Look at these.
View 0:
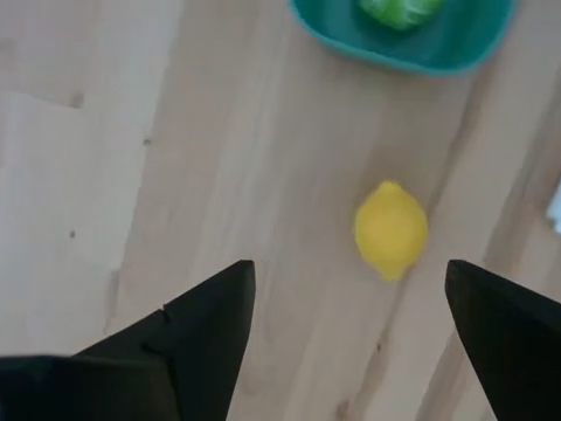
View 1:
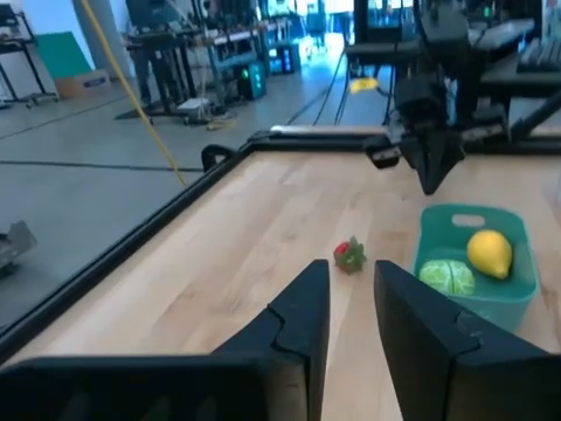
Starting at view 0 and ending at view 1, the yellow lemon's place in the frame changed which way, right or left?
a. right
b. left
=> a. right
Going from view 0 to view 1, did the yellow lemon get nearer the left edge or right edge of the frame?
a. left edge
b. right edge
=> b. right edge
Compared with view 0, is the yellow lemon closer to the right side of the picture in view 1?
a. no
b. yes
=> b. yes
